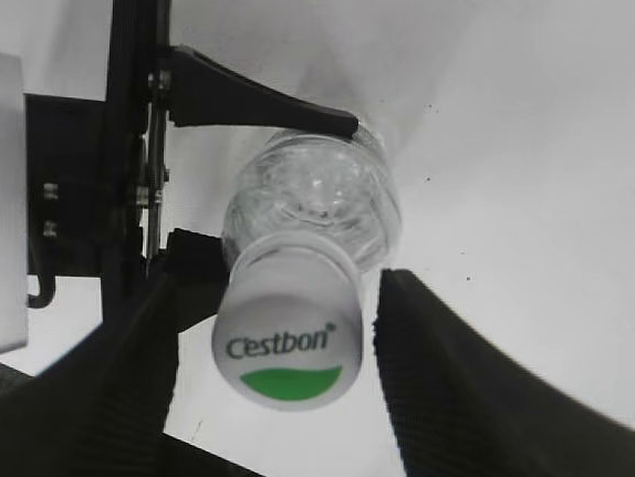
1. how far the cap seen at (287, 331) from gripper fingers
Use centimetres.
1.4cm
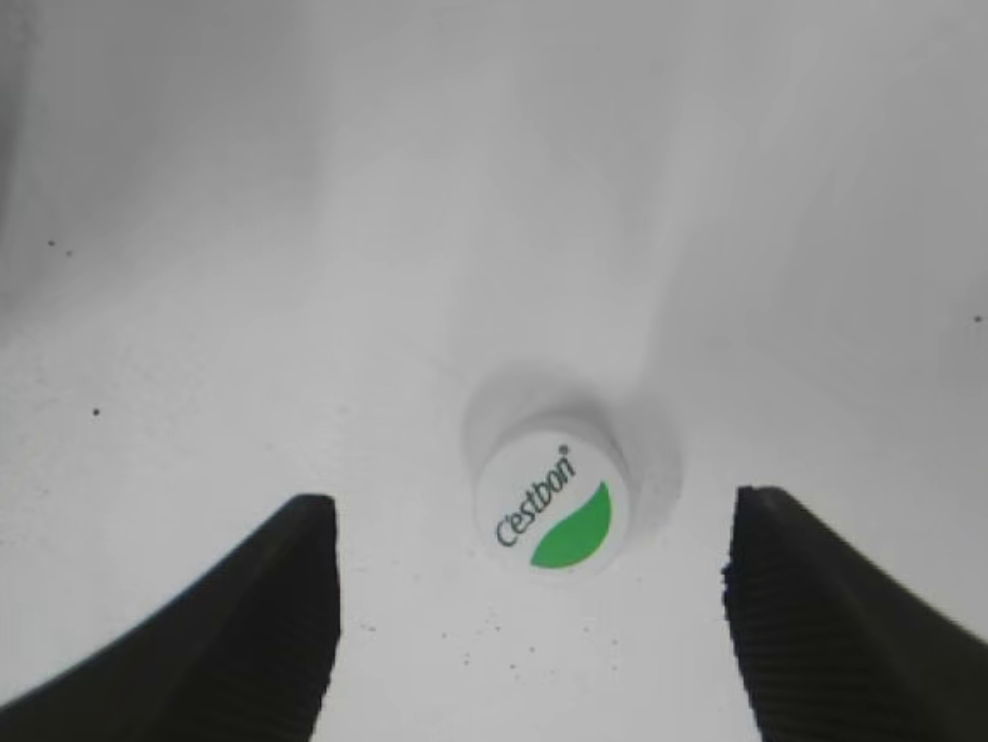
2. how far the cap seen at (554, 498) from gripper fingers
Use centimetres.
3.2cm
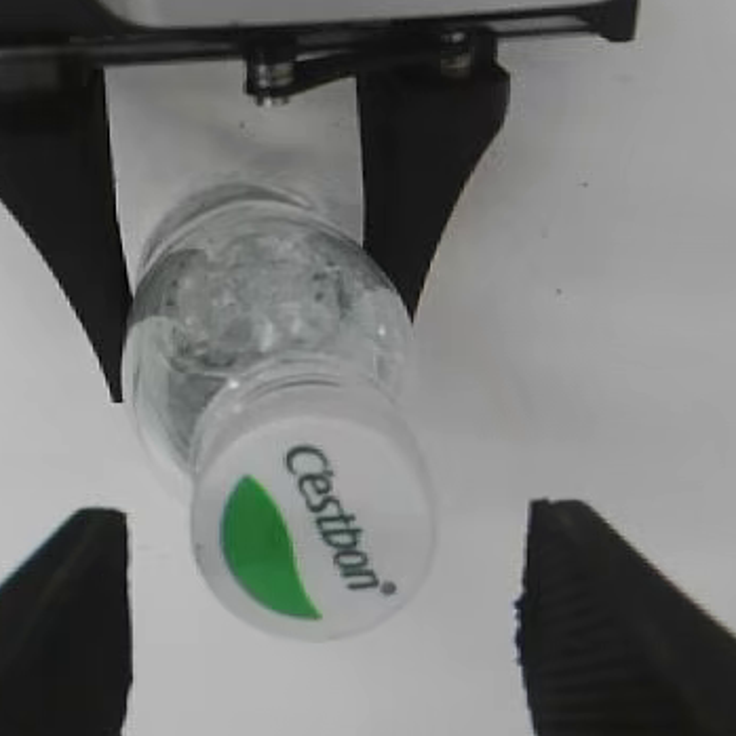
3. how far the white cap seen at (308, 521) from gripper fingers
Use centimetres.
1.0cm
